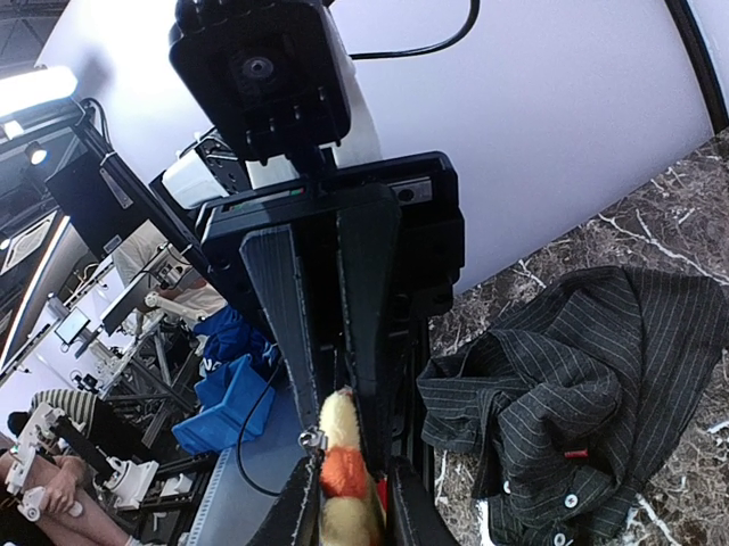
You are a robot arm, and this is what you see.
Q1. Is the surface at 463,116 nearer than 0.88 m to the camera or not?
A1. yes

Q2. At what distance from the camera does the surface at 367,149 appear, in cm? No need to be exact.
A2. about 18 cm

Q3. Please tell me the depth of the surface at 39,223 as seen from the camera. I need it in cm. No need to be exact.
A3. about 383 cm

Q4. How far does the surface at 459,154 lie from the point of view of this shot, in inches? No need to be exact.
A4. about 23 in

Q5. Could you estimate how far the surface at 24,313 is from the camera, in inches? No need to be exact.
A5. about 141 in

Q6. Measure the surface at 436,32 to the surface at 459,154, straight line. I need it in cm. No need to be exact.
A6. about 20 cm

